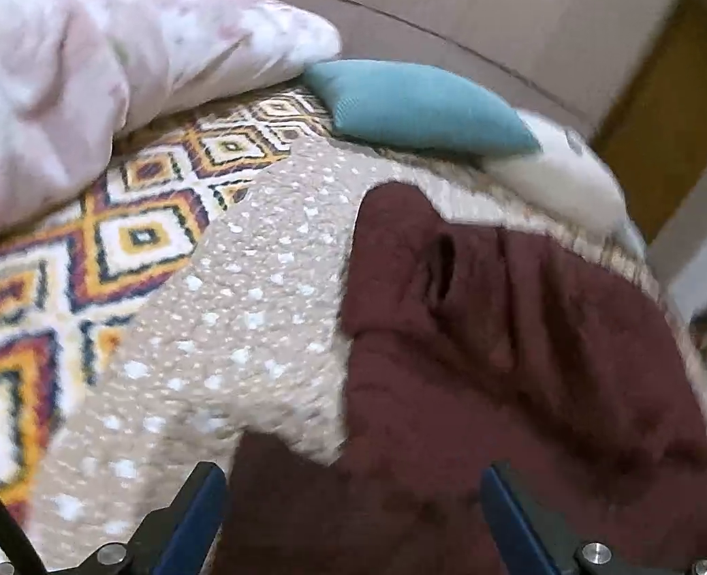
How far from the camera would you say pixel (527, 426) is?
roughly 0.303 m
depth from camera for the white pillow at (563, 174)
roughly 0.804 m
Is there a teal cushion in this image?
yes
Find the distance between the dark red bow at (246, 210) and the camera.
I can't find the dark red bow in this picture.
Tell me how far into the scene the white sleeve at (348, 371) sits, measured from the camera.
I can't find the white sleeve in this picture.
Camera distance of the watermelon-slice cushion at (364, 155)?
This image doesn't seem to have a watermelon-slice cushion in it.
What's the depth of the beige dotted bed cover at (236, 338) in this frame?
roughly 0.288 m
